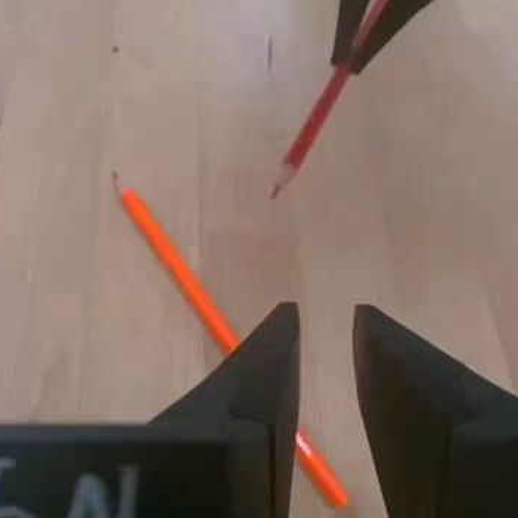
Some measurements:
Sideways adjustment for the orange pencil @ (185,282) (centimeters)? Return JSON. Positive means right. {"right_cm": -5.5}
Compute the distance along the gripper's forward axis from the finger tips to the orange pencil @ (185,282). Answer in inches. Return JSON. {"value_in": 3.8}
